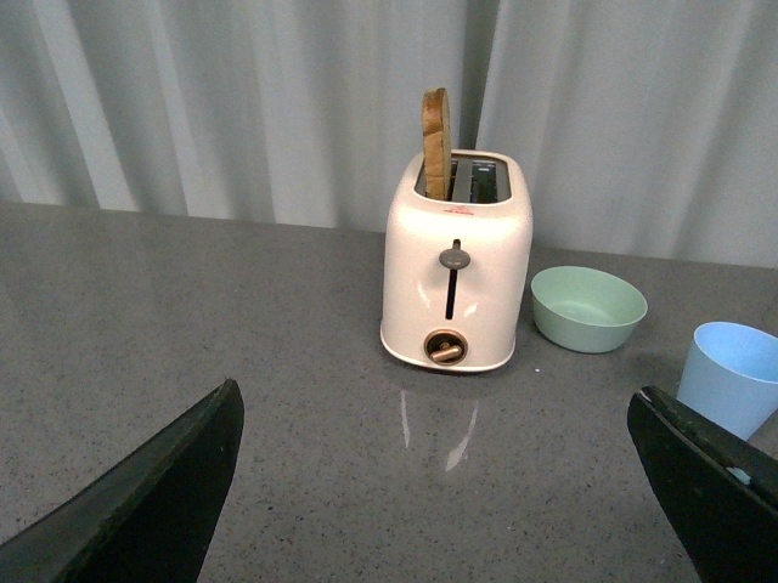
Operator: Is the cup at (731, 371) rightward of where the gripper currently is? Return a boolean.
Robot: True
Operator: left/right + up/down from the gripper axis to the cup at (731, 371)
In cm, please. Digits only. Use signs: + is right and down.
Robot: (25.1, 16.0)
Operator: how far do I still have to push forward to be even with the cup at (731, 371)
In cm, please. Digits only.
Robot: 21.0
